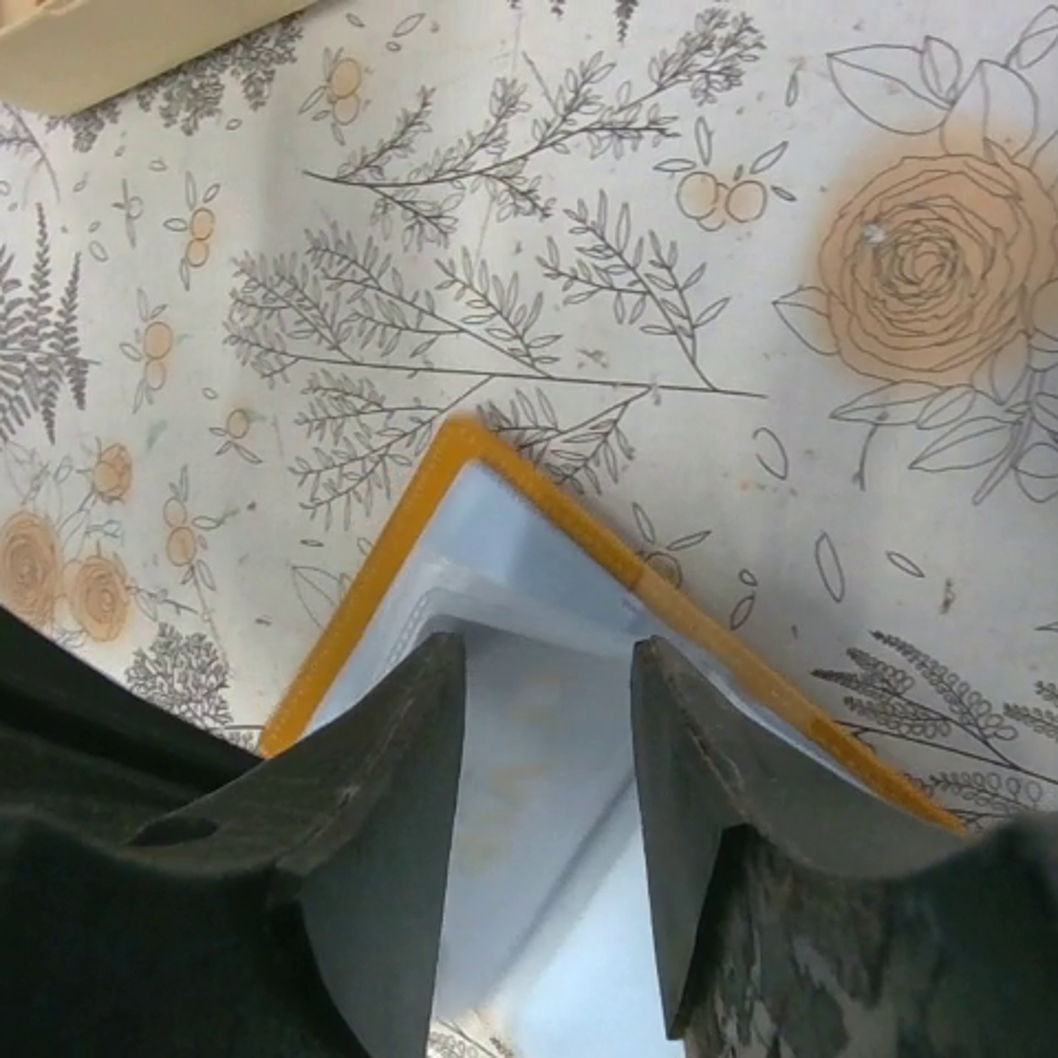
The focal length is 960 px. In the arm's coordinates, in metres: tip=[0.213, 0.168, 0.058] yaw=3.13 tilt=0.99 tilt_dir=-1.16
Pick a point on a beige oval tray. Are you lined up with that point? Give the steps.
Beige oval tray: pixel (58, 54)
Spot straight below the gripper: (688, 627)
Offset right in the image ~ -0.164 m
Offset up in the image ~ 0.148 m
Image right, in the arm's axes = (cos(yaw), sin(yaw)) = (cos(3.13), sin(3.13)) = (-1.000, 0.012)
Image up, in the arm's axes = (-sin(yaw), cos(yaw)) = (-0.012, -1.000)
Move = offset right * image right + offset up * image up = -0.164 * (-1.000, 0.012) + 0.148 * (-0.012, -1.000) = (0.162, -0.150) m
Goal = tip + move = (0.213, 0.168) + (0.162, -0.150) = (0.375, 0.018) m
Distance to move = sqrt(0.162**2 + (-0.150)**2) = 0.221 m
Lined up (within 0.02 m)? 0.221 >= 0.02, so no
